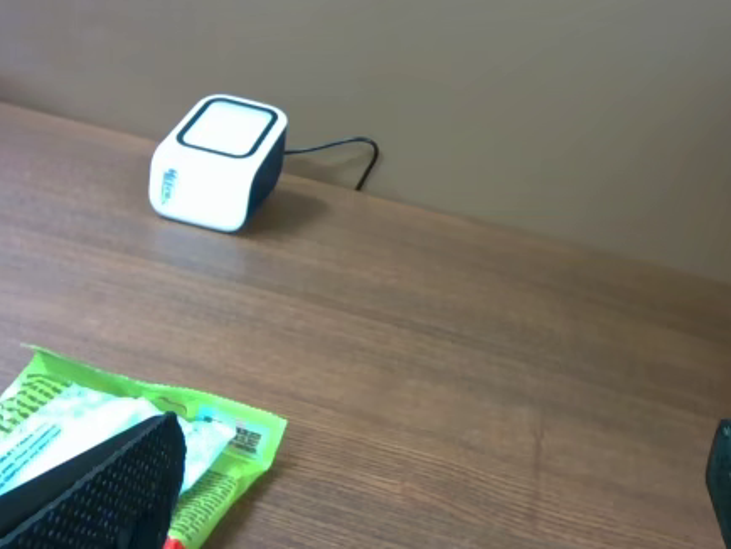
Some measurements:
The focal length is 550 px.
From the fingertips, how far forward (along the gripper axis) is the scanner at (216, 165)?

It's 0.377 m.

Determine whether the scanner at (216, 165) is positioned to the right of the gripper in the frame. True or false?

False.

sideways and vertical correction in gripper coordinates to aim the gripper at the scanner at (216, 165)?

Move the gripper 0.199 m to the left and 0.061 m down.

